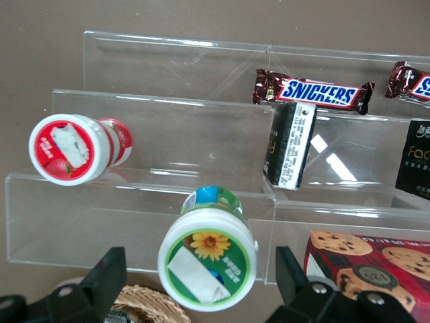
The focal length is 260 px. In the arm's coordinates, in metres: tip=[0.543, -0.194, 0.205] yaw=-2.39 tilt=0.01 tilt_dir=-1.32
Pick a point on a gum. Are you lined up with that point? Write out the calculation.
Gum: pixel (208, 266)
Spot straight below the gripper: (201, 250)
Gap right in the image ≈ 0.004 m
Gap up in the image ≈ 0.000 m
Image right, in the arm's axes = (cos(yaw), sin(yaw)) = (cos(-2.39), sin(-2.39)) = (-0.731, -0.683)
Image up, in the arm's axes = (-sin(yaw), cos(yaw)) = (0.683, -0.731)
Move = gap right · image right + gap up · image up = 0.004 · (-0.731, -0.683) + 0.000 · (0.683, -0.731) = (-0.003, -0.003) m
Target = tip + move = (0.543, -0.194) + (-0.003, -0.003) = (0.540, -0.197) m
Length of the move = √((-0.003)² + (-0.003)²) = 0.004 m
Lined up (within 0.02 m)? 0.004 < 0.02, so yes
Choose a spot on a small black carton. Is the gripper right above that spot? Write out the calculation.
Small black carton: pixel (291, 145)
Spot straight below the gripper: (201, 250)
Gap right in the image ≈ 0.074 m
Gap up in the image ≈ 0.058 m
Image right, in the arm's axes = (cos(yaw), sin(yaw)) = (cos(-2.39), sin(-2.39)) = (-0.731, -0.683)
Image up, in the arm's axes = (-sin(yaw), cos(yaw)) = (0.683, -0.731)
Move = gap right · image right + gap up · image up = 0.074 · (-0.731, -0.683) + 0.058 · (0.683, -0.731) = (-0.014, -0.093) m
Target = tip + move = (0.543, -0.194) + (-0.014, -0.093) = (0.529, -0.287) m
Length of the move = √((-0.014)² + (-0.093)²) = 0.094 m
Lined up (within 0.02 m)? 0.094 ≥ 0.02, so no
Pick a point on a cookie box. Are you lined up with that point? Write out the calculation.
Cookie box: pixel (366, 266)
Spot straight below the gripper: (201, 250)
Gap right in the image ≈ 0.109 m
Gap up in the image ≈ -0.020 m
Image right, in the arm's axes = (cos(yaw), sin(yaw)) = (cos(-2.39), sin(-2.39)) = (-0.731, -0.683)
Image up, in the arm's axes = (-sin(yaw), cos(yaw)) = (0.683, -0.731)
Move = gap right · image right + gap up · image up = 0.109 · (-0.731, -0.683) + (-0.020) · (0.683, -0.731) = (-0.093, -0.060) m
Target = tip + move = (0.543, -0.194) + (-0.093, -0.060) = (0.450, -0.254) m
Length of the move = √((-0.093)² + (-0.060)²) = 0.111 m
Lined up (within 0.02 m)? 0.111 ≥ 0.02, so no
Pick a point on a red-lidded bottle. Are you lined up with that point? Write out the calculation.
Red-lidded bottle: pixel (74, 148)
Spot straight below the gripper: (201, 250)
Gap right in the image ≈ -0.097 m
Gap up in the image ≈ 0.060 m
Image right, in the arm's axes = (cos(yaw), sin(yaw)) = (cos(-2.39), sin(-2.39)) = (-0.731, -0.683)
Image up, in the arm's axes = (-sin(yaw), cos(yaw)) = (0.683, -0.731)
Move = gap right · image right + gap up · image up = -0.097 · (-0.731, -0.683) + 0.060 · (0.683, -0.731) = (0.112, 0.022) m
Target = tip + move = (0.543, -0.194) + (0.112, 0.022) = (0.655, -0.172) m
Length of the move = √(0.112² + 0.022²) = 0.114 m
Lined up (within 0.02 m)? 0.114 ≥ 0.02, so no
